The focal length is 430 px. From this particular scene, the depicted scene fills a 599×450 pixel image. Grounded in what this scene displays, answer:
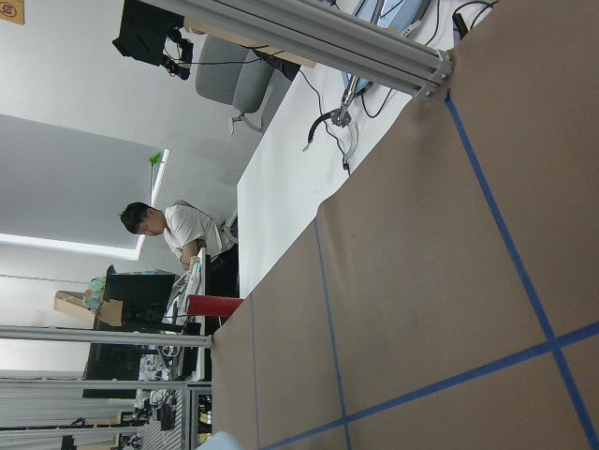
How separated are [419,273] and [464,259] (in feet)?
0.27

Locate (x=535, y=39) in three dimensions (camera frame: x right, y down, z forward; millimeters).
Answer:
(262, -204, 480)

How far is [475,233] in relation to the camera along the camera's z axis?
0.52 meters

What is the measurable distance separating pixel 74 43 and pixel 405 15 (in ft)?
7.88

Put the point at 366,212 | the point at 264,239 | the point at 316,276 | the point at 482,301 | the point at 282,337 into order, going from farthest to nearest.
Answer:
the point at 264,239 > the point at 282,337 > the point at 316,276 > the point at 366,212 > the point at 482,301

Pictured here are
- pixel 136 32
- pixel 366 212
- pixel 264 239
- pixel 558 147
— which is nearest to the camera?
pixel 558 147

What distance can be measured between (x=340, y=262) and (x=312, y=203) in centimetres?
41.0

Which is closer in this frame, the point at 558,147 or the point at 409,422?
the point at 558,147

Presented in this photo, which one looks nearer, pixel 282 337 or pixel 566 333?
pixel 566 333

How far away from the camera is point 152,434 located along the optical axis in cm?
242.8

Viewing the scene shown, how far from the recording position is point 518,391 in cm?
43.7

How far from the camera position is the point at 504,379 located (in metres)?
0.45

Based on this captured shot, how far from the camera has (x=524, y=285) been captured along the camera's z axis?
448 millimetres

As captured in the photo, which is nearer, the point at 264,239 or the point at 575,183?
the point at 575,183

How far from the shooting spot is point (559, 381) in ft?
1.31

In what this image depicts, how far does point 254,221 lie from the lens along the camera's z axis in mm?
1605

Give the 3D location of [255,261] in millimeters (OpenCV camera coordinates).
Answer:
(-157, 132, 1519)

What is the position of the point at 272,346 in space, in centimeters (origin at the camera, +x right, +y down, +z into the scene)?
(-6.5, 28.8, 101.7)

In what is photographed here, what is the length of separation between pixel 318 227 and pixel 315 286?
0.396 feet

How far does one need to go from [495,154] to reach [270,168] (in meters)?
1.09

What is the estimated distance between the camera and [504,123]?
0.50 m

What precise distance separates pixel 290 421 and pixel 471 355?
508 mm

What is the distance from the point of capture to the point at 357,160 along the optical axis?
995 mm
